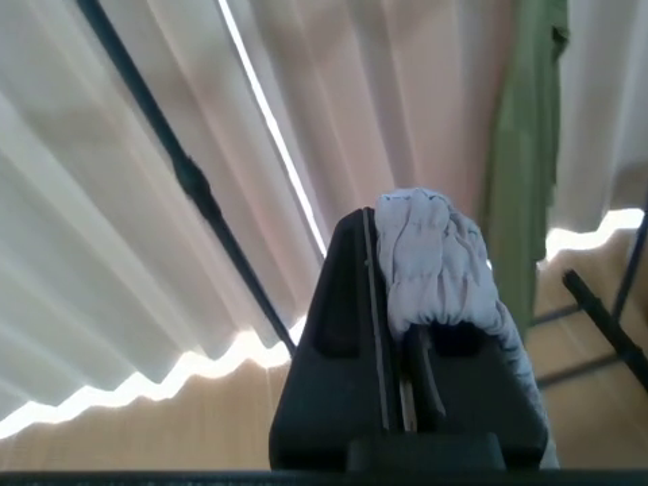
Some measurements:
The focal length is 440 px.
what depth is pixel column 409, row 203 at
0.106 metres
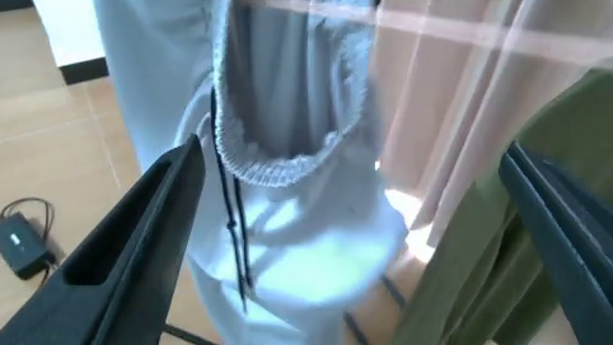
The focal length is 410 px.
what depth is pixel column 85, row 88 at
1.854 metres
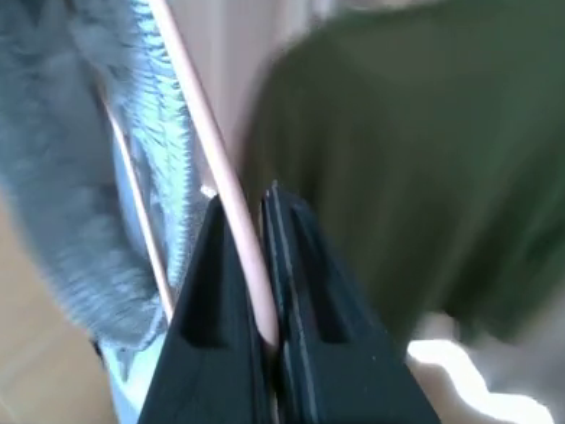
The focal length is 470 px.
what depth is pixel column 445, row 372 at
1.091 metres
